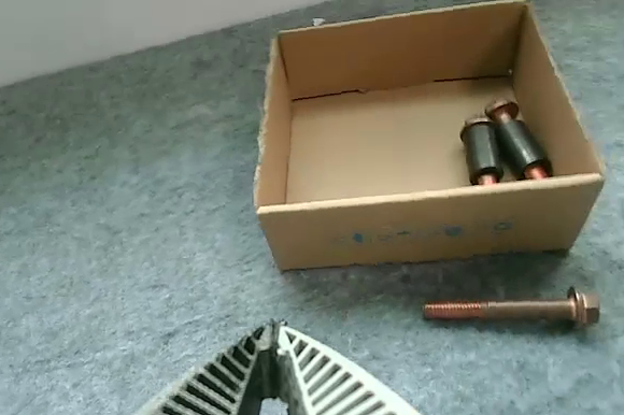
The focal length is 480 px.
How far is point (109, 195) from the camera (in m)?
0.329
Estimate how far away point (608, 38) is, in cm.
32.6
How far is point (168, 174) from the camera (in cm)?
33.0
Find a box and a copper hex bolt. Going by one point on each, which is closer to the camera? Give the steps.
Box: pixel (363, 180), depth ≈ 29.1 cm
Copper hex bolt: pixel (580, 309), depth ≈ 20.8 cm
Compare the depths: 20.8 < 29.1
Closer: copper hex bolt
